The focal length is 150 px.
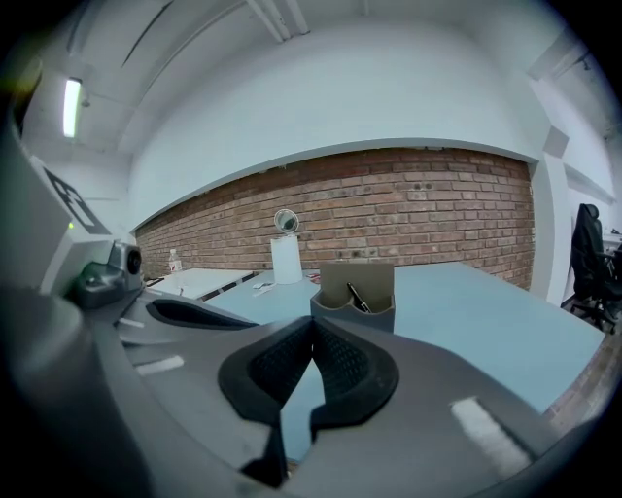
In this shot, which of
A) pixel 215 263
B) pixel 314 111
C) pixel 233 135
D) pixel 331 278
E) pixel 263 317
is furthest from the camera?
pixel 215 263

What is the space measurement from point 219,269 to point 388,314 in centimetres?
127.4

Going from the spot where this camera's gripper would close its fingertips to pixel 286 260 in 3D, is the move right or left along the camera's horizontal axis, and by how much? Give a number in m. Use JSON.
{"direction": "left", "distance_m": 0.113}

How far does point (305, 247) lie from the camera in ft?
2.880

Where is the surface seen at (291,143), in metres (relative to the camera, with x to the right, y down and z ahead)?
(-0.117, -0.560, 0.696)

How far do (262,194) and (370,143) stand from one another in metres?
0.708

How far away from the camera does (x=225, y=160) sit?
32.25 inches

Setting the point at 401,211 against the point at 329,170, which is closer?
the point at 401,211

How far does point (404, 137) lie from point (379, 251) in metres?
0.605

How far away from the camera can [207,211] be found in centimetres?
107.6

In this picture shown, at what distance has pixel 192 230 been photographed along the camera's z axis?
116.0 centimetres

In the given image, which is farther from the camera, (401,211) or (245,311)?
(401,211)

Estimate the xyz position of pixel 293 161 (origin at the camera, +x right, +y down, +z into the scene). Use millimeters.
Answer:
(-115, -495, 782)

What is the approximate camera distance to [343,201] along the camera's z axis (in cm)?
78.9

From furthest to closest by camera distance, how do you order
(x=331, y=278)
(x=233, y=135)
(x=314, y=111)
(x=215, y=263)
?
(x=215, y=263) → (x=233, y=135) → (x=314, y=111) → (x=331, y=278)

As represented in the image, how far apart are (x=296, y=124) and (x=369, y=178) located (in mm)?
508

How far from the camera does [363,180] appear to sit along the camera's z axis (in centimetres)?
74.5

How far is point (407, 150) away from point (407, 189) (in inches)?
9.22

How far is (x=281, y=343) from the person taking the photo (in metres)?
0.069

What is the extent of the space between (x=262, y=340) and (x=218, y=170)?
1.157 meters

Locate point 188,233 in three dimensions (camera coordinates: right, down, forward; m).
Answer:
(-1.230, -0.127, 1.191)

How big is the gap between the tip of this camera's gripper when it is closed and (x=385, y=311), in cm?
17.6

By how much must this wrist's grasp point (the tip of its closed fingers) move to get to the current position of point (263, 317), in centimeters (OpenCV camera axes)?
(-13.5, 15.3, 28.5)

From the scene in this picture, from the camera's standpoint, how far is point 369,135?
593 mm

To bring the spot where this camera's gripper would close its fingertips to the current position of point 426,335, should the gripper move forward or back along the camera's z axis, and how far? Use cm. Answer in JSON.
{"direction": "forward", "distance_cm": 12.7}

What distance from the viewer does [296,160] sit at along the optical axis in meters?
0.764

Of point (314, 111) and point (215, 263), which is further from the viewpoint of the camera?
point (215, 263)
